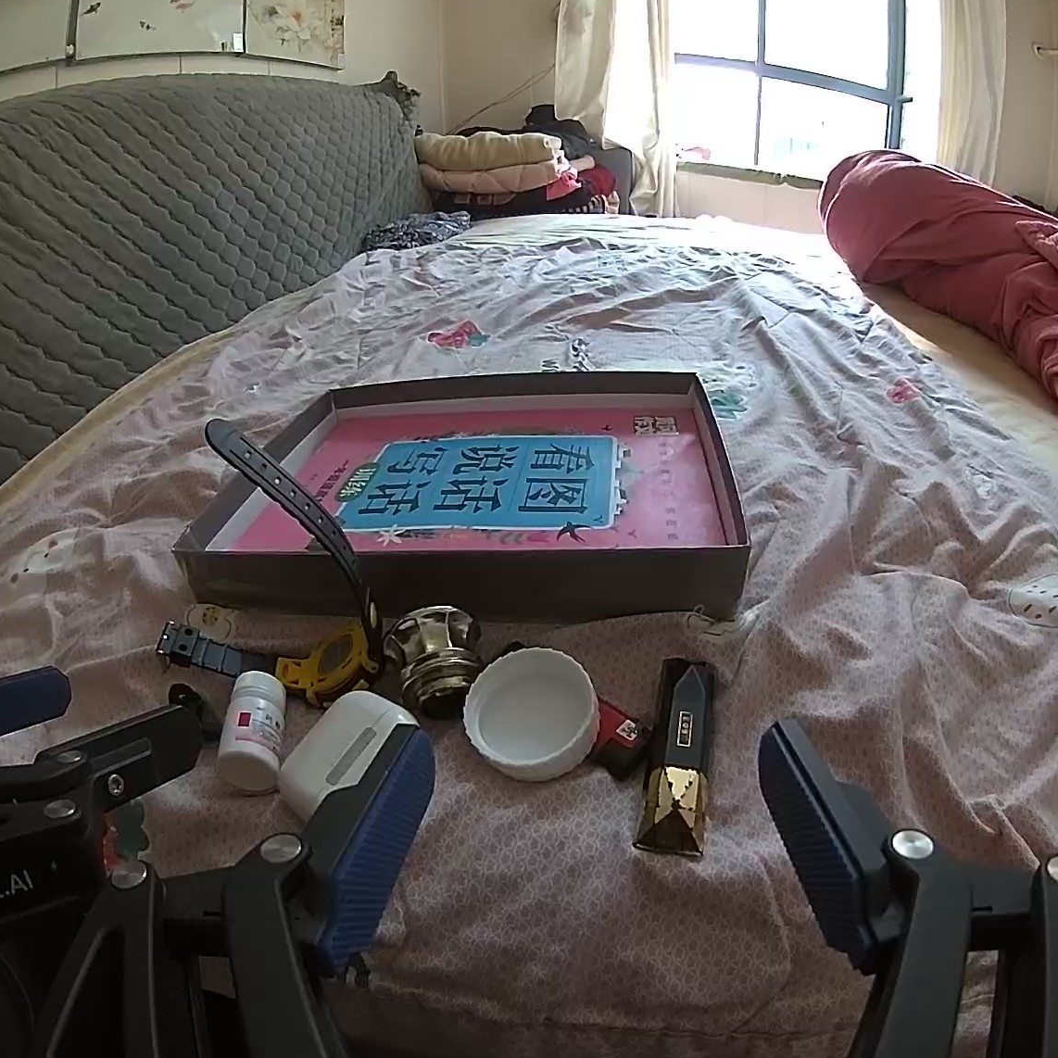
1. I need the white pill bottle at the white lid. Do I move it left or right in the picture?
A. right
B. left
A. right
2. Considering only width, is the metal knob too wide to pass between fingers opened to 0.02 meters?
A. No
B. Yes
B. Yes
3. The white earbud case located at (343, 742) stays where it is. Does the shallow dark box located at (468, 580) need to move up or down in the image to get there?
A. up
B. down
B. down
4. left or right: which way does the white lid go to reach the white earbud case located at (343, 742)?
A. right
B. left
B. left
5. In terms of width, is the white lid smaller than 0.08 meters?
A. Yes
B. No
A. Yes
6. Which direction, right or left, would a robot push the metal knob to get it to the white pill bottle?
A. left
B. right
A. left
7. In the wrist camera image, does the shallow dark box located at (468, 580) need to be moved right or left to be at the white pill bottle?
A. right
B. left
B. left
